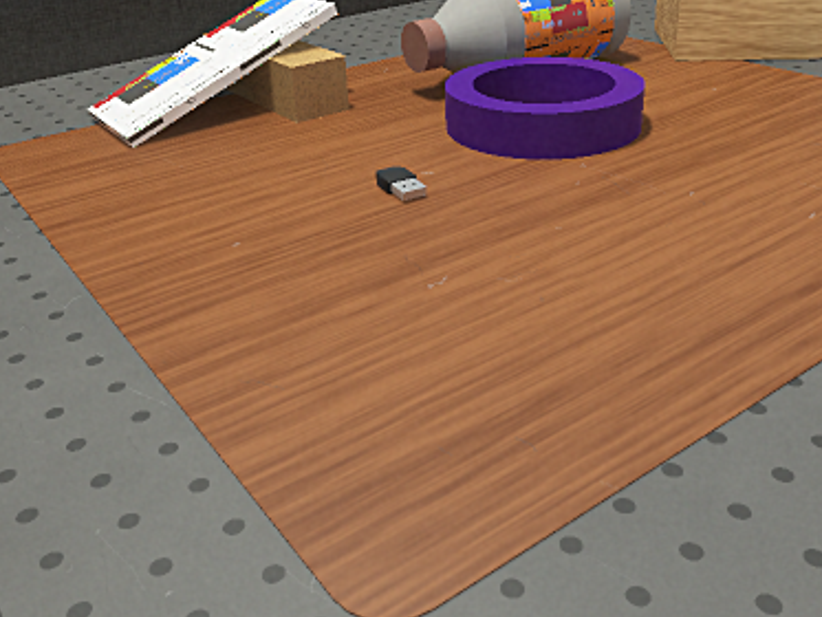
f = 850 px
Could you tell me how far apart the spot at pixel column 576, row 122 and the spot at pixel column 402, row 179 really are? approximately 9.2 cm
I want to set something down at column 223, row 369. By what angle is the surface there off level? approximately 0 deg
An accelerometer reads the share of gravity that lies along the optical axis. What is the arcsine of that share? approximately 31 deg
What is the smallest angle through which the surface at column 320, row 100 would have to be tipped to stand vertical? approximately 0 deg
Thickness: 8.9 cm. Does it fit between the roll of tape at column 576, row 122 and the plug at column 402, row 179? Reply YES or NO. NO
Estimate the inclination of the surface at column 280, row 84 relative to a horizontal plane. approximately 90 deg
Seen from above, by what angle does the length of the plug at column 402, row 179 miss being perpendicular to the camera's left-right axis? approximately 26 deg
